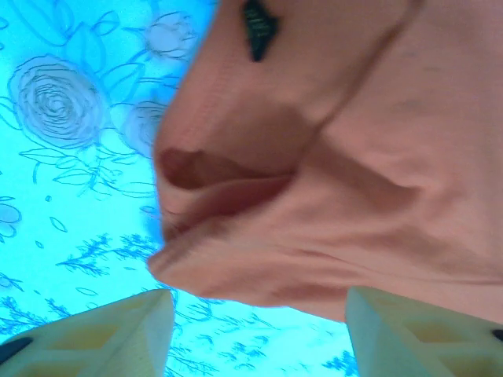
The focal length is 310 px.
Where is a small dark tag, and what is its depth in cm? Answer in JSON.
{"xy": [261, 23], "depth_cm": 11.7}
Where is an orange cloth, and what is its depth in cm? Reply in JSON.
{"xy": [331, 165], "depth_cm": 14.3}
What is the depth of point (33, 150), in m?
0.137
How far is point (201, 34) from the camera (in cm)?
11.9
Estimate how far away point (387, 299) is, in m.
0.079
